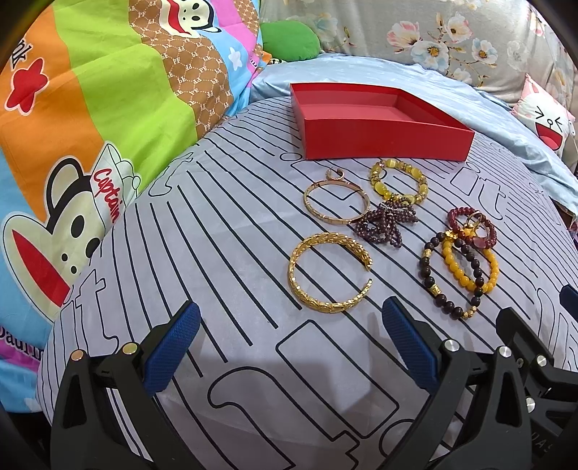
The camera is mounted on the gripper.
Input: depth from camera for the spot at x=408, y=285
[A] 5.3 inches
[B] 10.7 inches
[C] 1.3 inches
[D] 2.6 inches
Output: A
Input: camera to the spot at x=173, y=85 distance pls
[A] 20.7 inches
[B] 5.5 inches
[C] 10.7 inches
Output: C
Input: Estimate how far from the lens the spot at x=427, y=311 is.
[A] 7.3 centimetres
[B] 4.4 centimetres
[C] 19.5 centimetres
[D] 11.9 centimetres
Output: D
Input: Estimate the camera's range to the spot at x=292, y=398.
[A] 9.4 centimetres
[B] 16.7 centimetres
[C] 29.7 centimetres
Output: A
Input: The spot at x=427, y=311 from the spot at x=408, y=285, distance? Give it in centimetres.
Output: 2.4 centimetres.
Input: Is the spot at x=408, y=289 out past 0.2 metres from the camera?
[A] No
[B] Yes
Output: A
